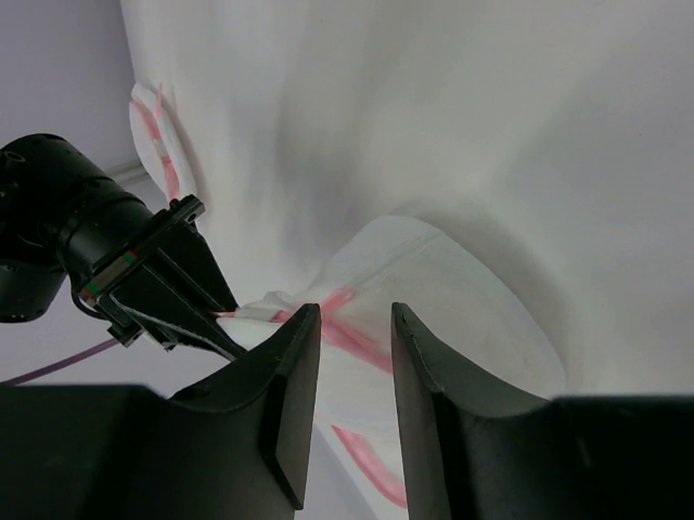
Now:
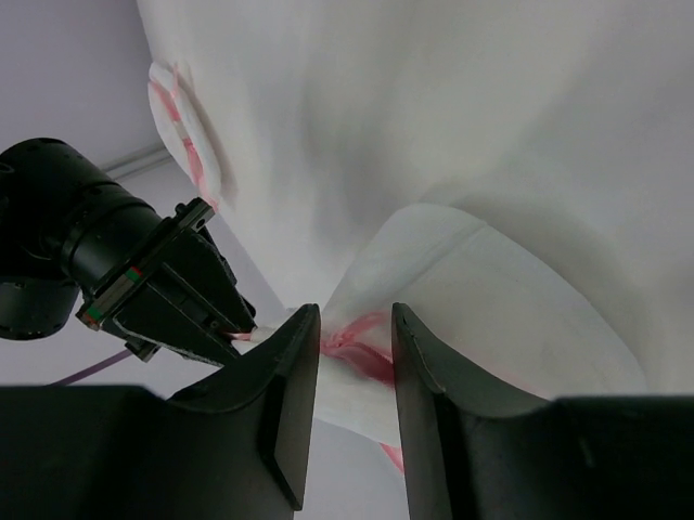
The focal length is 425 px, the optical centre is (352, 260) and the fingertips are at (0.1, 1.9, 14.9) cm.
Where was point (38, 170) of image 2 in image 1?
[40, 162]
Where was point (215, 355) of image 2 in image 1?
[201, 331]
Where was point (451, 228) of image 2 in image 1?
[413, 234]
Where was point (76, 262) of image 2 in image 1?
[71, 248]
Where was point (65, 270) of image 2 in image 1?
[59, 255]
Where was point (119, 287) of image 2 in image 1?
[116, 267]
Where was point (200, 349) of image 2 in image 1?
[187, 324]
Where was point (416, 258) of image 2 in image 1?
[383, 259]
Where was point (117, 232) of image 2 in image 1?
[112, 222]
